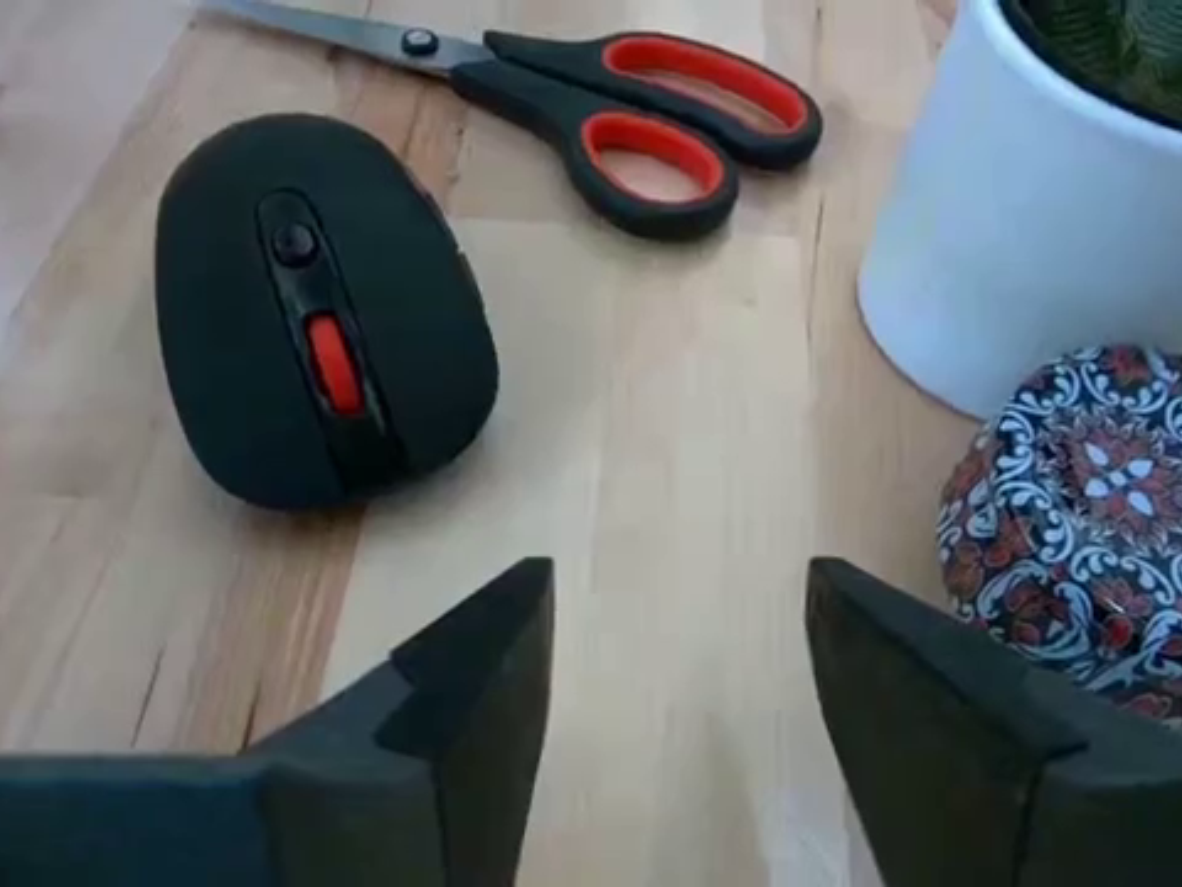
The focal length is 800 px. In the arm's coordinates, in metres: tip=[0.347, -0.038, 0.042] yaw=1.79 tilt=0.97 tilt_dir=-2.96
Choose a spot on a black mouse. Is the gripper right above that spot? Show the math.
Black mouse: at (318, 311)
Going straight down, the gripper lands at: (650, 694)
Error right in the picture ≈ -0.063 m
Error up in the picture ≈ 0.058 m
Picture right, in the arm's axes = (cos(yaw), sin(yaw)) = (cos(1.79), sin(1.79)) = (-0.217, 0.976)
Picture up, in the arm's axes = (-sin(yaw), cos(yaw)) = (-0.976, -0.217)
Move = error right × picture right + error up × picture up = -0.063 × (-0.217, 0.976) + 0.058 × (-0.976, -0.217) = (-0.043, -0.074) m
Goal = tip + move = (0.347, -0.038) + (-0.043, -0.074) = (0.304, -0.112) m
Length of the move = √((-0.043)² + (-0.074)²) = 0.086 m
Lined up (within 0.02 m)? 0.086 ≥ 0.02, so no
